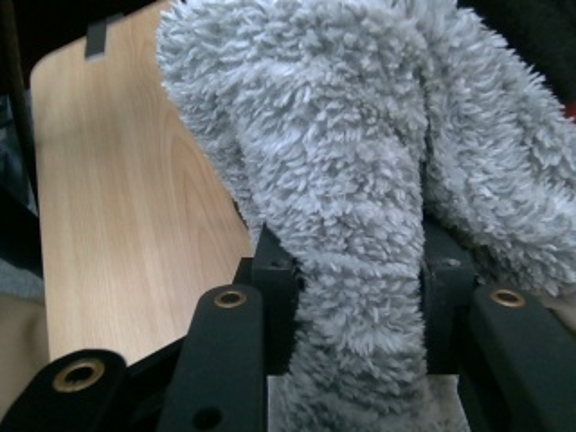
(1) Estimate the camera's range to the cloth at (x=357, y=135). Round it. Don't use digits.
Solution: Eight centimetres
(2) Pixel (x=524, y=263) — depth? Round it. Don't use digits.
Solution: Eight centimetres
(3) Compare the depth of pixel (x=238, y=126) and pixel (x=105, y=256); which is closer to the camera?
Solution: Pixel (x=238, y=126)
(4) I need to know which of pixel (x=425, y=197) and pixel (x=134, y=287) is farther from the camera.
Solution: Pixel (x=134, y=287)
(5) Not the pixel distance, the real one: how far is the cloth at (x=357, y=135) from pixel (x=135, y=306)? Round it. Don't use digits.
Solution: Twenty-four centimetres
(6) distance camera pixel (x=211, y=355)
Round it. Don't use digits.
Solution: Six centimetres
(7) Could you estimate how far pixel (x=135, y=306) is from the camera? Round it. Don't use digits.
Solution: Twenty-seven centimetres
